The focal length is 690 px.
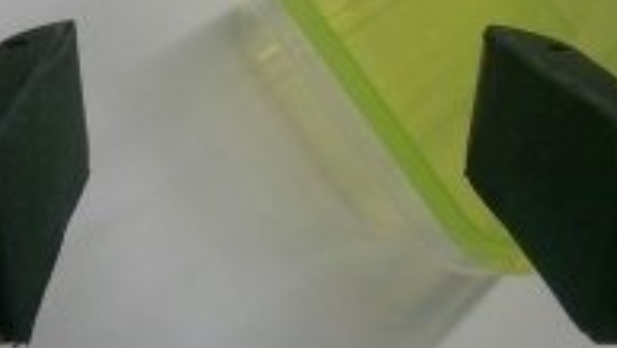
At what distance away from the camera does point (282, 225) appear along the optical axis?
0.19 meters

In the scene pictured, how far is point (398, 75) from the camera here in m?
0.22

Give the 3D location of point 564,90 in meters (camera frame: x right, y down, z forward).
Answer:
(0.032, -0.011, 0.090)

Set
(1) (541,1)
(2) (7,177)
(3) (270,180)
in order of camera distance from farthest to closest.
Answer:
(1) (541,1)
(3) (270,180)
(2) (7,177)

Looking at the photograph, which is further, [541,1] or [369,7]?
[541,1]

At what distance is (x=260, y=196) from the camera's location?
19.1cm

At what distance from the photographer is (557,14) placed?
25.9cm

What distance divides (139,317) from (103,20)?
0.258 ft

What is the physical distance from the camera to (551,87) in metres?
0.09

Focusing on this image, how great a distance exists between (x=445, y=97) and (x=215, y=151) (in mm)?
83

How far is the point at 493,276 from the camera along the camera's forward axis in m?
0.22

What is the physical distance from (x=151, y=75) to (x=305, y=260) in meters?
0.07

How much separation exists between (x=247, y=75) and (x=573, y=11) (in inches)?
5.35

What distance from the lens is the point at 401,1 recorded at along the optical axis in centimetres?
23.0

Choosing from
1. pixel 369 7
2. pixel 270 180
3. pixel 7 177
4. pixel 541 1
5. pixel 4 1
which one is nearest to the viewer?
pixel 7 177

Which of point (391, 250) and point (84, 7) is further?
point (391, 250)

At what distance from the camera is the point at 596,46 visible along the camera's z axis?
0.862 ft

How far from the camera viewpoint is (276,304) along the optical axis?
187 mm

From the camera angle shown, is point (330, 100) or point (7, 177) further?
point (330, 100)

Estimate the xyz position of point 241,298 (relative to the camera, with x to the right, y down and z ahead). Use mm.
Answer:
(-18, 32, 182)

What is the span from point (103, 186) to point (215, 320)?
0.04m

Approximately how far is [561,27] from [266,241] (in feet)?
0.47

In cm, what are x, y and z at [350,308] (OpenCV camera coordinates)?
(1.1, 3.6, 19.7)
